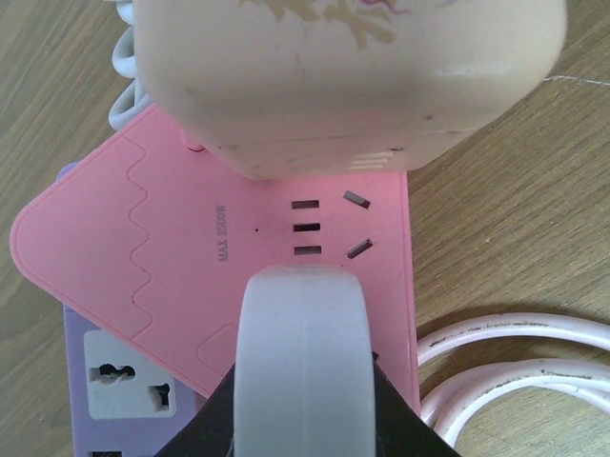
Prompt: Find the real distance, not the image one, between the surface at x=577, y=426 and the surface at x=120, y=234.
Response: 5.9 inches

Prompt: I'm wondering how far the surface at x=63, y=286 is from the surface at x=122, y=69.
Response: 3.5 inches

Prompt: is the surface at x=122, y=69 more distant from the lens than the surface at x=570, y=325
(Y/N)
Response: Y

